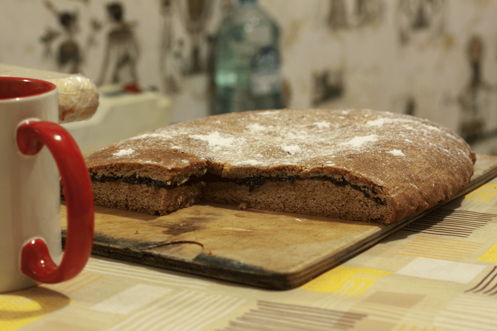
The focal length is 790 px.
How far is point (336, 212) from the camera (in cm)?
48.2
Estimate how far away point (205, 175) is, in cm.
51.7
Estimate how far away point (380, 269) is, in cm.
41.7
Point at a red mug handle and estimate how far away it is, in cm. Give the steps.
Location: (74, 203)
Edges: (55, 123), (65, 279)
Span in the image = √((65 − 55)² + (279 − 123)²) = 156 px
Actual span ≈ 7.3 cm
Depth = focal length × actual span / span in the image = 790 × 7.3 / 156 = 37.0 cm
